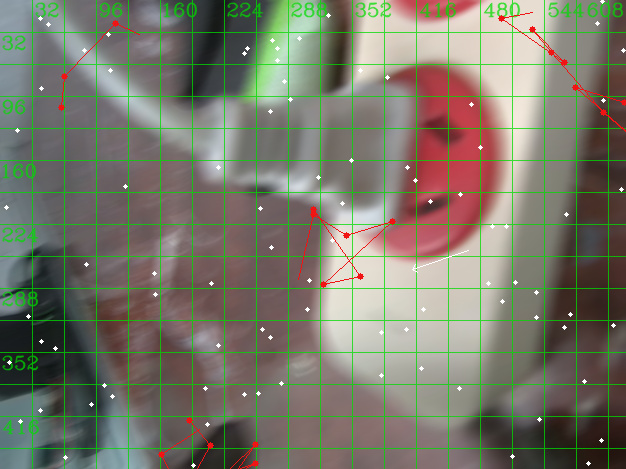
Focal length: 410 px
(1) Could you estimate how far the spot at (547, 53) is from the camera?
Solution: About 2.4in.
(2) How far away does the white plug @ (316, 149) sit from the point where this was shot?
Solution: It's roughly 2.6in from the lens.
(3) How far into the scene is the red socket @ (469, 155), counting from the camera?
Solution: Approximately 2.7in.
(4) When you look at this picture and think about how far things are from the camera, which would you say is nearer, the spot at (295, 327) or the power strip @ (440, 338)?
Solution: the power strip @ (440, 338)
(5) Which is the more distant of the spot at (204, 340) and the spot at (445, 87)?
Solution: My answer is the spot at (204, 340).
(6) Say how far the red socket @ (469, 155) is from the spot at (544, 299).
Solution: Around 1.5in.
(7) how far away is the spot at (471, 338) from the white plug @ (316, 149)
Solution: Roughly 1.7in.
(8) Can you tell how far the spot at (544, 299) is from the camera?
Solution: 3.3in from the camera.
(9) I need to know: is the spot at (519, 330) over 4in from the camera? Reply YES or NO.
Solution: NO.
